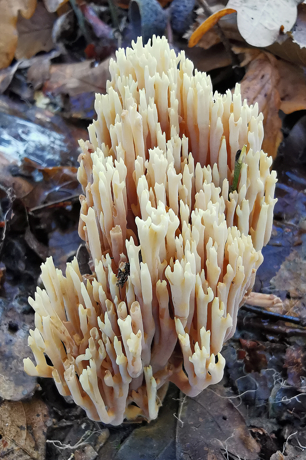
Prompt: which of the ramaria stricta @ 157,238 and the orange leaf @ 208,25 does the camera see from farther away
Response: orange leaf

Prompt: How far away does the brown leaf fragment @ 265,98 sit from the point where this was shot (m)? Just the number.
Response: 0.172

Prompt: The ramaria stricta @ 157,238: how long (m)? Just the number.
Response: 0.083

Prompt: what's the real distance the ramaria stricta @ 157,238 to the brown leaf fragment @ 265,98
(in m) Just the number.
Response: 0.082

